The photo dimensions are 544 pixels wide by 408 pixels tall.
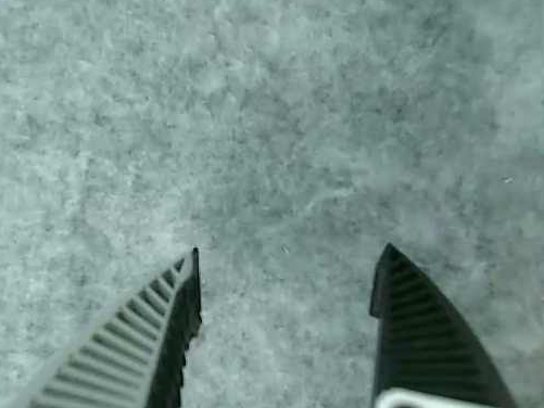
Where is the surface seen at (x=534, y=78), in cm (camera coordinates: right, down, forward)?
(7.5, -3.6, 14.4)

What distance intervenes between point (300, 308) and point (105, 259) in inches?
2.31

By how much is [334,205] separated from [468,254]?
4.3cm

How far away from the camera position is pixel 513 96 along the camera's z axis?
144mm

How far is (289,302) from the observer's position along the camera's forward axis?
14.7cm

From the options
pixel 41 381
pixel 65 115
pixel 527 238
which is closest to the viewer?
pixel 41 381

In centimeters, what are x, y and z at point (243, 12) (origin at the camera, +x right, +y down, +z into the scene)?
(-0.8, -5.2, 13.3)

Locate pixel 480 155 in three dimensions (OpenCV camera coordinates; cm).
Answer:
(6.1, -1.4, 14.5)

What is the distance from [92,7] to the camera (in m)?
0.128

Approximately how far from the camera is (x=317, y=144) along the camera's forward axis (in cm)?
14.0

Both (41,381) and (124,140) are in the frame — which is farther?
(124,140)

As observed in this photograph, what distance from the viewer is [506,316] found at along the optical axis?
153 mm

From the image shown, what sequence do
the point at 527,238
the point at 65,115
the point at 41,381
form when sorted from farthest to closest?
the point at 527,238 > the point at 65,115 > the point at 41,381

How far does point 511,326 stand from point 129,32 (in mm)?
141

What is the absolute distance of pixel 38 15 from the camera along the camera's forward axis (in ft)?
0.416

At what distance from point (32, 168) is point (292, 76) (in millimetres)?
76

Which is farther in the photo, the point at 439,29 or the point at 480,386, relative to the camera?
the point at 439,29

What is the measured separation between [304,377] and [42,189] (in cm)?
9.4

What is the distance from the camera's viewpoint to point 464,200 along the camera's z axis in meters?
0.147

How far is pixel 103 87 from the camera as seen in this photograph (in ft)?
0.427

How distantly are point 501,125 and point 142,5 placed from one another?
0.106 m

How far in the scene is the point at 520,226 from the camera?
0.490 ft
